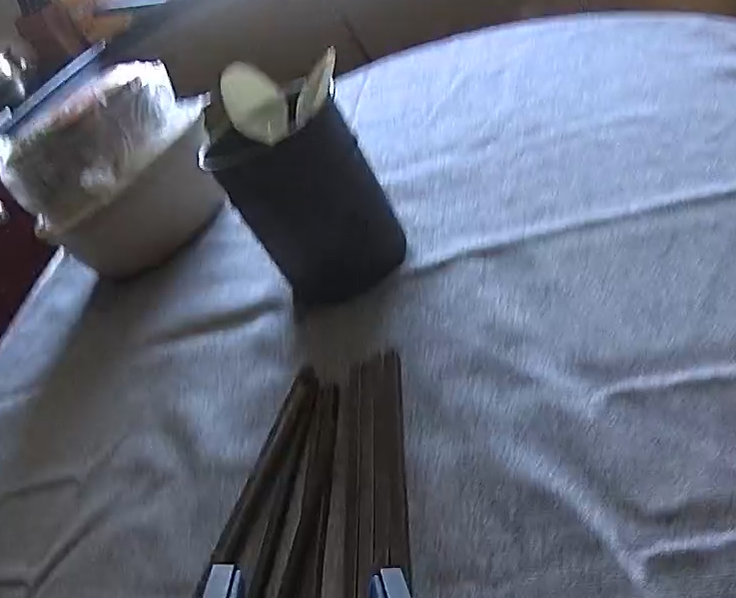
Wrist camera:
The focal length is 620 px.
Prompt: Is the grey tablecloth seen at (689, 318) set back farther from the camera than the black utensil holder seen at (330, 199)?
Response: No

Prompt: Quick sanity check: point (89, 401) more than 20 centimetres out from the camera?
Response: Yes

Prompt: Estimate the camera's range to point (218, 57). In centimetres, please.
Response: About 111.1 centimetres

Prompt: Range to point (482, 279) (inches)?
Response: About 11.9 inches

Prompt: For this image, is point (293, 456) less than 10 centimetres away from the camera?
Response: No

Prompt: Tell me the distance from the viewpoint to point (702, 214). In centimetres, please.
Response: About 27.2 centimetres

